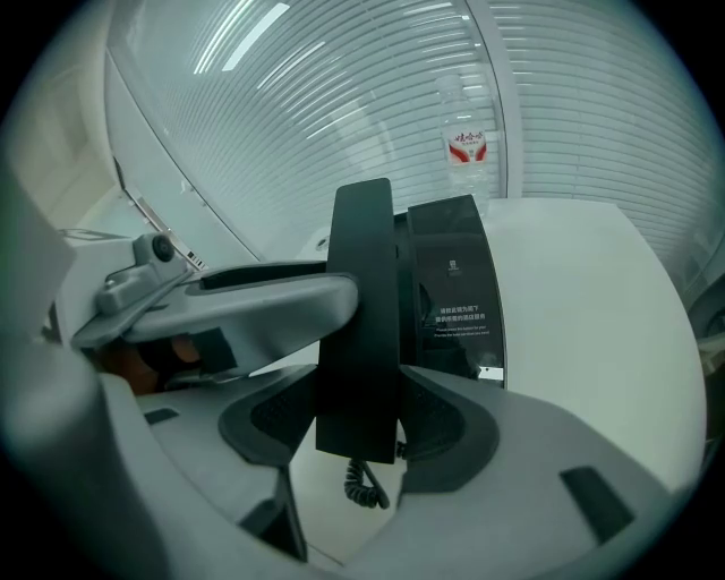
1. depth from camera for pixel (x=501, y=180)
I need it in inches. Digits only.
10
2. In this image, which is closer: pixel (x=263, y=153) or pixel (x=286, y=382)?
pixel (x=286, y=382)
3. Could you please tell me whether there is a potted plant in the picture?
No, there isn't
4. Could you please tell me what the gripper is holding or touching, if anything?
A black telephone handset
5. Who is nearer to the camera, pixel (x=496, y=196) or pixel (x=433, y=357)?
pixel (x=433, y=357)
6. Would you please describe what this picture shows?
A fisheye view shows a grey gripper around a black handset with a coiled cord, near a dark panel with white text, a white surface, a clear bottle with a red and white label, and window blinds.
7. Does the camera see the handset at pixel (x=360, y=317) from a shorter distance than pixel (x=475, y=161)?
Yep.
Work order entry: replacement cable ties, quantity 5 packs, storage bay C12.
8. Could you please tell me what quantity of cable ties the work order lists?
5 packs
